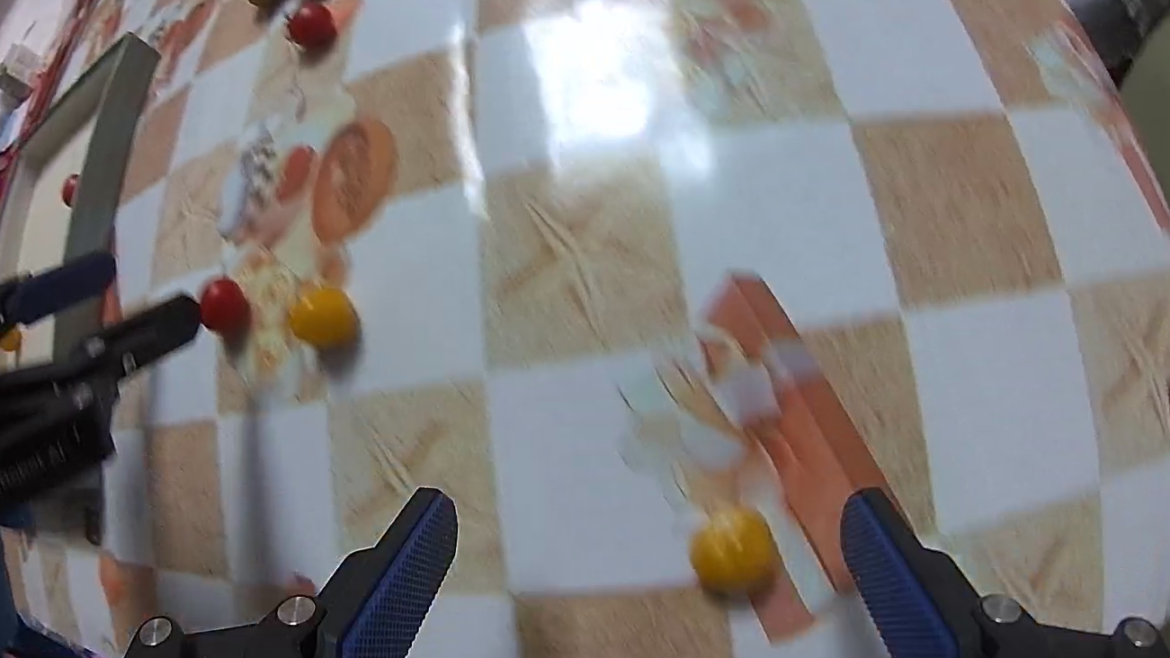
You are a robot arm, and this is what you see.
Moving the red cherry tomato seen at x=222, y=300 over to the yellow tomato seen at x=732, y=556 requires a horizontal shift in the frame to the right.
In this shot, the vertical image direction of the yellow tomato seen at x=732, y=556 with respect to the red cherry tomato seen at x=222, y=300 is down.
